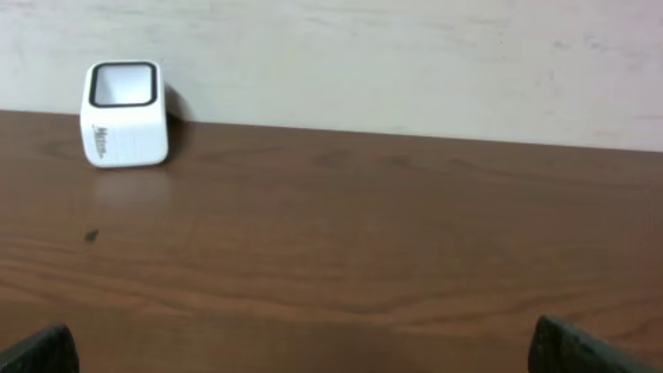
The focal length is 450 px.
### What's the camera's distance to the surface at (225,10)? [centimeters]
Somewhere near 54.0 centimeters.

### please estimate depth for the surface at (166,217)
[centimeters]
It's 40.9 centimeters away.

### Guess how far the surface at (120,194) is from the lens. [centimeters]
The surface at (120,194) sits about 43.8 centimeters away.

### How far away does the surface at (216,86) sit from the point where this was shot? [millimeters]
I'd estimate 586 millimeters.

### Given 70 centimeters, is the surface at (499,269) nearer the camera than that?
Yep.

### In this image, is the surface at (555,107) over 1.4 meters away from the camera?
Nope.

